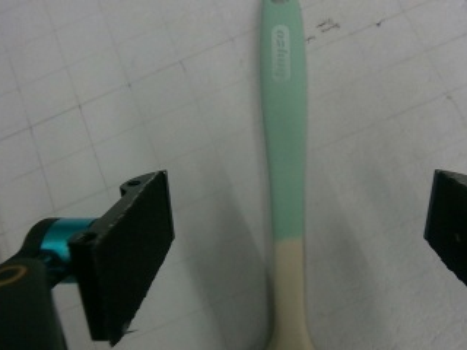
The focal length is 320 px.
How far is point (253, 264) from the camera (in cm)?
12.2
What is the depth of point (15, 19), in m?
0.146
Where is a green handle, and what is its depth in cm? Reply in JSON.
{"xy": [283, 60], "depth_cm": 13.3}
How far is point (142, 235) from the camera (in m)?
0.075
